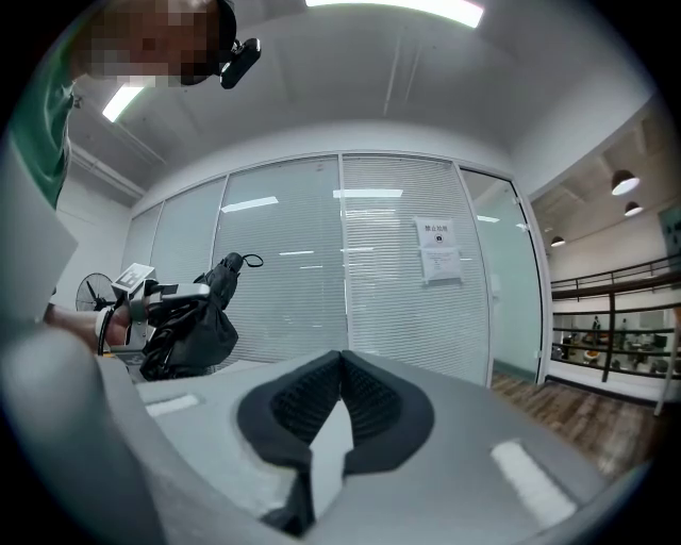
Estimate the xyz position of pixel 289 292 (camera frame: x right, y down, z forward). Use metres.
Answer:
(-0.354, 0.135, 1.066)

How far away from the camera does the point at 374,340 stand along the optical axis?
3.292 feet

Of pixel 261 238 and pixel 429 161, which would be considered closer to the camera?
pixel 261 238

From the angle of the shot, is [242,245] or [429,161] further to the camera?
[429,161]

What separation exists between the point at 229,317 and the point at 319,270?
0.783m

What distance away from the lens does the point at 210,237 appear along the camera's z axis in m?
1.159

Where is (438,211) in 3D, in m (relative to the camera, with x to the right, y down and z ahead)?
(0.788, -0.496, 1.139)

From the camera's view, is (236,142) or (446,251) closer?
(446,251)

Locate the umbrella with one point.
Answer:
(189, 335)

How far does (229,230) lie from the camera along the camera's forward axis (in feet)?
3.806

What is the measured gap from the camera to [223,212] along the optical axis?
1.195 meters

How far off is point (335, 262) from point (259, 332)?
73.8 centimetres

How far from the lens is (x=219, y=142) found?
139.7 centimetres

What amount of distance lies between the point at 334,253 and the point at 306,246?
20.5 centimetres

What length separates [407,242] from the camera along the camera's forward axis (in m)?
1.101

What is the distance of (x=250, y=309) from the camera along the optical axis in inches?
41.44

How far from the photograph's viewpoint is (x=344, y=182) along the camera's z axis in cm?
119.6

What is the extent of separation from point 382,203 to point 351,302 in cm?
77.6
